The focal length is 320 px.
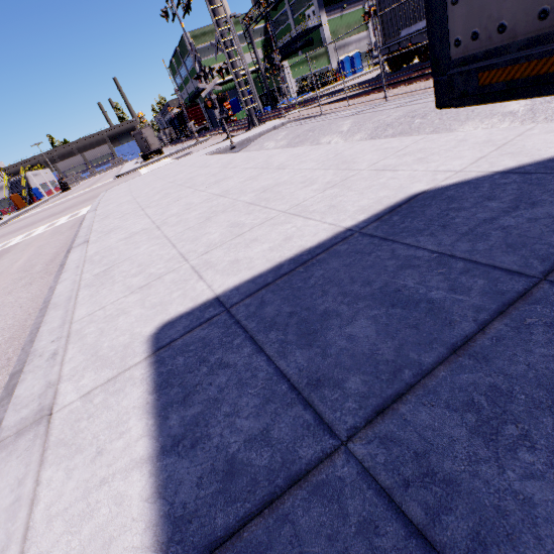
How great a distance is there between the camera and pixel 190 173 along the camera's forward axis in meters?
11.1

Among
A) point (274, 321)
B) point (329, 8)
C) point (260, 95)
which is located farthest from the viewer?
point (260, 95)

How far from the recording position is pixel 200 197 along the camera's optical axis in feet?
21.6

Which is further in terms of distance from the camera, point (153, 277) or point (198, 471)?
point (153, 277)

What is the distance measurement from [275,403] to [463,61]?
1526 millimetres

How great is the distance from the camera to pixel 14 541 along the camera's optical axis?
4.34ft

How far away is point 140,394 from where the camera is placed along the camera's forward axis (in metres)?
1.88

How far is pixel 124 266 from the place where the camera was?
422 centimetres

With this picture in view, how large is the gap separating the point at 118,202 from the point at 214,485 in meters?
11.5

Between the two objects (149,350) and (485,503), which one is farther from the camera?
(149,350)

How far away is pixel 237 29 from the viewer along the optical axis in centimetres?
5807

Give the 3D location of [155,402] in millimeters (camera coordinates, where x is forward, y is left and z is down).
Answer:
(1775, 660, 687)

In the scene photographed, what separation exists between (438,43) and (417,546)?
1645mm

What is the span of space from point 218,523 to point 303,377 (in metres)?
0.66

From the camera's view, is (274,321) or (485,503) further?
(274,321)

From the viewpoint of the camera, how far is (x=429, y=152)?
3824mm

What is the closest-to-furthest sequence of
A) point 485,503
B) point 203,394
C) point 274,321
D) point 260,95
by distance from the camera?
point 485,503, point 203,394, point 274,321, point 260,95

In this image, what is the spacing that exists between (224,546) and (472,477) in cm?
82

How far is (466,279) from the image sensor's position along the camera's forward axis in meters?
1.73

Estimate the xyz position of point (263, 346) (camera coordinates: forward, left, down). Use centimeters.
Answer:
(185, 7, 40)

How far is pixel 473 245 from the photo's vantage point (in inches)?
77.0

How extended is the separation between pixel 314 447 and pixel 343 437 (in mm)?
119

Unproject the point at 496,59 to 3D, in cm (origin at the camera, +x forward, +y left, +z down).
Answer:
(102, -70, -69)
